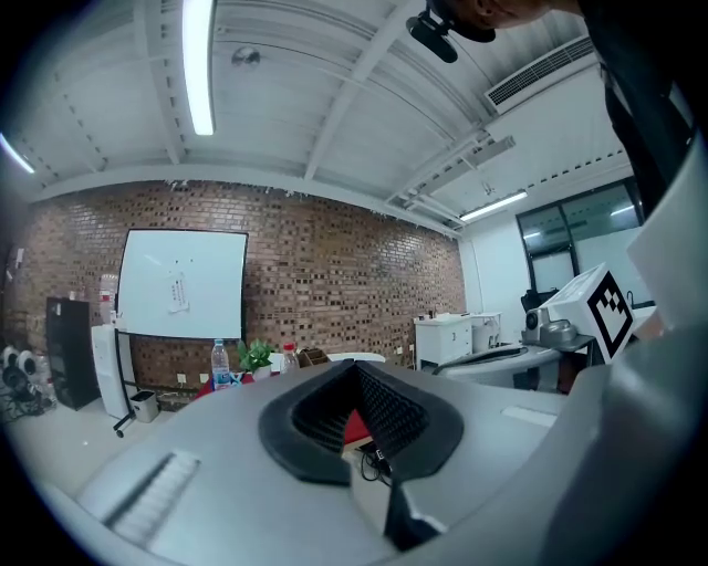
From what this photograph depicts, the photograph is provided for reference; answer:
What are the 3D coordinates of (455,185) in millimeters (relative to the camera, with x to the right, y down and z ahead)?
(1730, -1649, 2391)

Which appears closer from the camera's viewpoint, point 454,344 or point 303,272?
point 303,272

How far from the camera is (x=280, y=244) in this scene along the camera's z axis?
5.698 feet

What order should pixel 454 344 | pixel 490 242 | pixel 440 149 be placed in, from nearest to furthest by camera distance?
1. pixel 440 149
2. pixel 454 344
3. pixel 490 242

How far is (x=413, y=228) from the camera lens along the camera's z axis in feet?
9.31

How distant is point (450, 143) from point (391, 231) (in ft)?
4.86

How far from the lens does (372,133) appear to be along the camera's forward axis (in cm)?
153.4

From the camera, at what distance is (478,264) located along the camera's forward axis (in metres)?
3.20

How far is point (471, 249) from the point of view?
3329mm

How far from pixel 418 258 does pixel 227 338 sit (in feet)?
9.32

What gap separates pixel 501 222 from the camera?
2.81m

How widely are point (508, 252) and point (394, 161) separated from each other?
2.93 metres

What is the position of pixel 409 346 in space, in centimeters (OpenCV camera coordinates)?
(84.9, 101.8, 240.1)

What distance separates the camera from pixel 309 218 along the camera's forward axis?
1.94 meters

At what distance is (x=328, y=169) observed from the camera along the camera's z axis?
2063 mm

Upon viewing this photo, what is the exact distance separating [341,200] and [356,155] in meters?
0.64

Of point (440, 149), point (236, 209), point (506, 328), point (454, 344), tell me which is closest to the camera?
point (236, 209)

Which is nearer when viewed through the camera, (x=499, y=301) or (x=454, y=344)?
(x=454, y=344)

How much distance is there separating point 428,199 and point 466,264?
6.435 feet

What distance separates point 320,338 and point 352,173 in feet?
7.44

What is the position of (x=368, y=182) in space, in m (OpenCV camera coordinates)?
(0.222, -1.526, 2.379)

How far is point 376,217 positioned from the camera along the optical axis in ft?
8.06

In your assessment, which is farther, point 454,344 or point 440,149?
point 454,344
